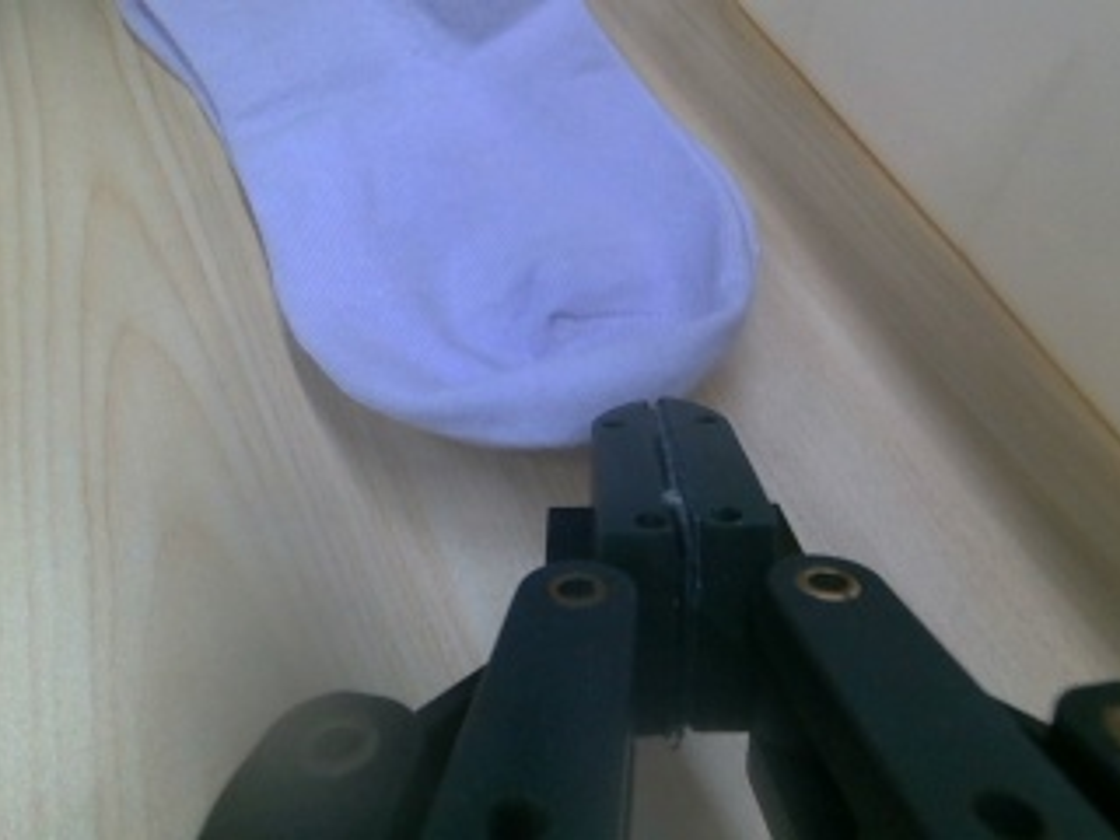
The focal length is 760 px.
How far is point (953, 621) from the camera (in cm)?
11.4
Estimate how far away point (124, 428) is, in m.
0.13
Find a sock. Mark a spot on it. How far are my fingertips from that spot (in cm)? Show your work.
Where the fingertips would meet: at (647, 463), depth ≈ 11.2 cm
Sock: at (509, 229), depth ≈ 12.9 cm
Ahead = object depth − fingertip depth = 12.9 − 11.2 = 1.7 cm
Right of the fingertips ≈ -2.2 cm
Down from the fingertips ≈ -3.9 cm
Straight-line distance = √(ahead² + right² + down²) = √(1.7² + (-2.2)² + (-3.9)²) = 4.8 cm
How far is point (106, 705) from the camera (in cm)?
10.9
